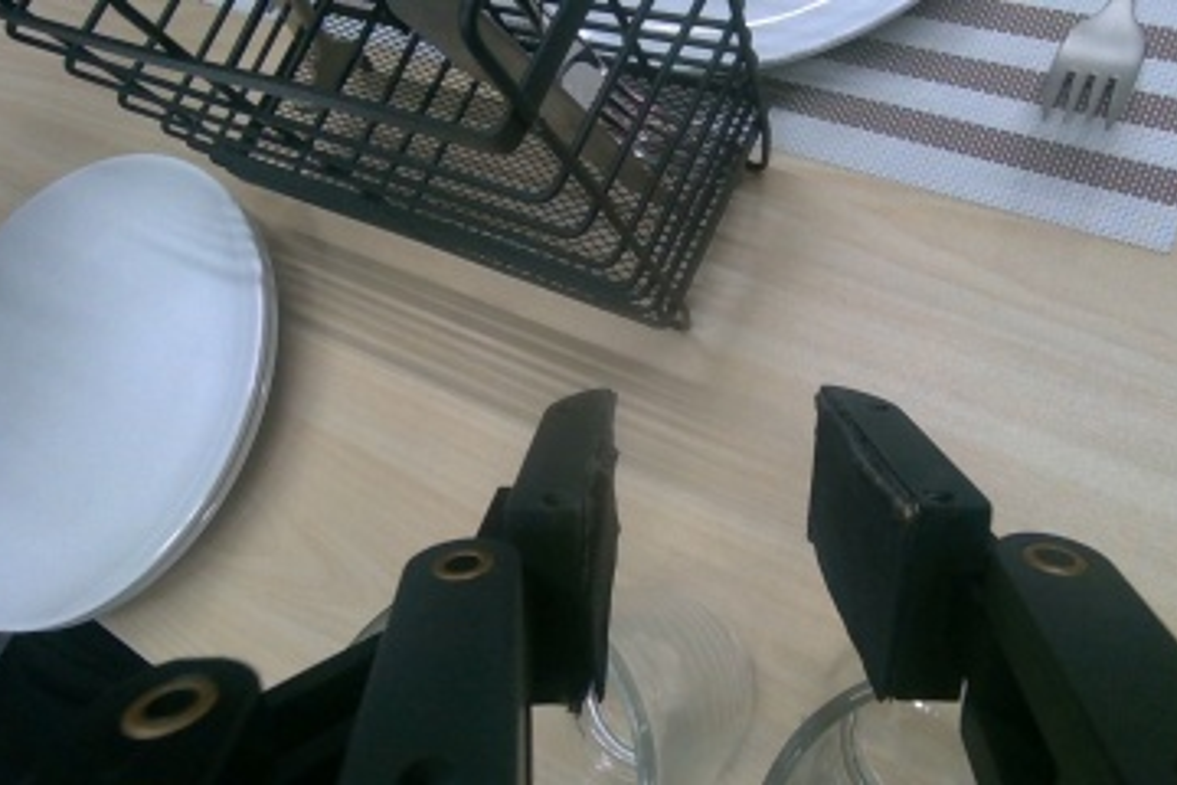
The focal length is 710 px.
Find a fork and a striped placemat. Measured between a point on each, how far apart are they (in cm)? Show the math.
Fork: pixel (1090, 76), depth ≈ 21.5 cm
Striped placemat: pixel (907, 106), depth ≈ 23.5 cm
Difference across the image ≈ 4.9 cm
Depth difference = 23.5 − 21.5 = 2.0 cm
Total distance = √(difference across the image² + depth difference²) = √(4.9² + 2.0²) = 5.3 cm
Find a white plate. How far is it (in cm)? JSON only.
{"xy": [119, 286], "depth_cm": 31.7}
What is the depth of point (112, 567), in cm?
26.8
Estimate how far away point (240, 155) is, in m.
0.25
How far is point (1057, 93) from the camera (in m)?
0.22
